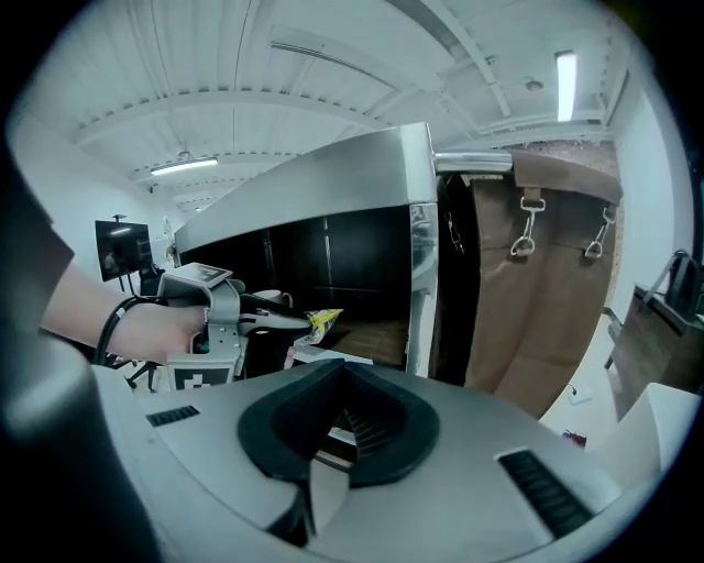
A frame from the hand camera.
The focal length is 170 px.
[request] Where along the depth axis is the point at column 414, row 338, counting from the camera?
[reply] I'd say 170 mm.
[request] Compare the point at column 322, row 283 with the point at column 267, row 225: which one is closer to the camera?
[reply] Pretty sure it's the point at column 267, row 225.
[request] Kindly provide the distance between the point at column 414, row 338 and the point at column 267, row 225.
[reply] I get 230 mm.
[request] Which is nearest the camera out of the point at column 284, row 298 and the point at column 326, row 344?
[reply] That would be the point at column 326, row 344.
[request] How far away does the point at column 429, row 295 sit from the point where this was shot?
[reply] The depth is 153 mm.
[request] What is the depth value of the point at column 235, row 312?
[reply] Roughly 139 mm from the viewpoint.
